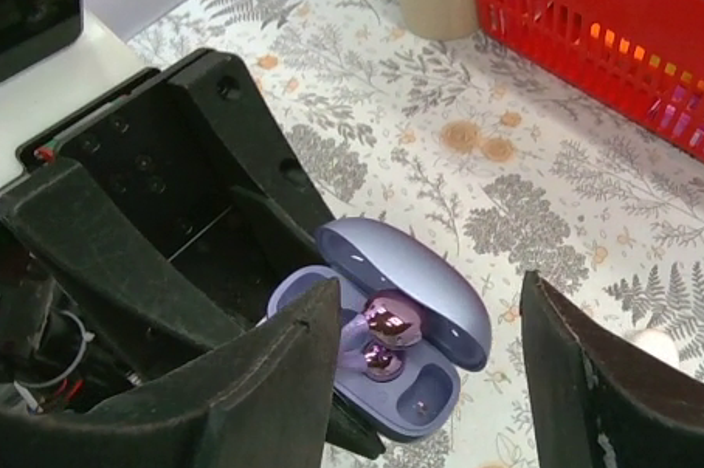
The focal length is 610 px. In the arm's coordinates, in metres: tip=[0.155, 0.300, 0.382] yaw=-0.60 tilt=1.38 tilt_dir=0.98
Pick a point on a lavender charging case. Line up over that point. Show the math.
Lavender charging case: at (371, 256)
Where the gripper would land: (435, 316)
Gap right in the picture ≈ -0.018 m
Gap up in the picture ≈ 0.017 m
Picture right, in the arm's axes = (cos(yaw), sin(yaw)) = (cos(-0.60), sin(-0.60)) = (0.825, -0.565)
Picture up, in the arm's axes = (-sin(yaw), cos(yaw)) = (0.565, 0.825)
Move = gap right · picture right + gap up · picture up = -0.018 · (0.825, -0.565) + 0.017 · (0.565, 0.825) = (-0.005, 0.024) m
New position = tip + move = (0.155, 0.300) + (-0.005, 0.024) = (0.150, 0.324) m
Length of the move = √((-0.005)² + 0.024²) = 0.025 m
Already lined up (within 0.02 m)? 0.025 ≥ 0.02, so no
